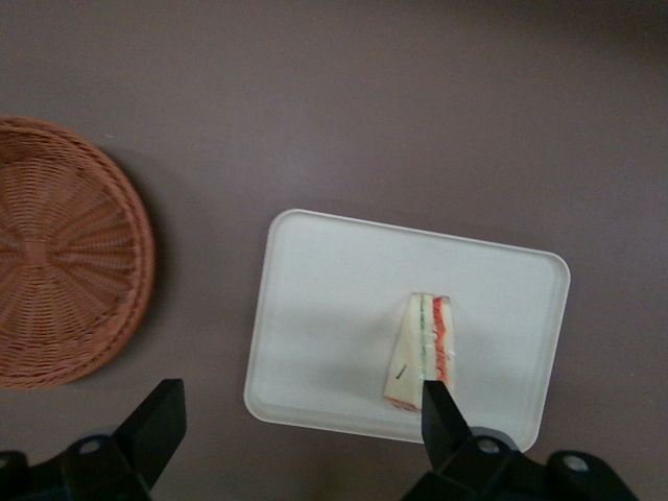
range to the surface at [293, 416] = 50.9 cm
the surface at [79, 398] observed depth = 49.6 cm
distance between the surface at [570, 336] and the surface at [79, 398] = 62.2 cm
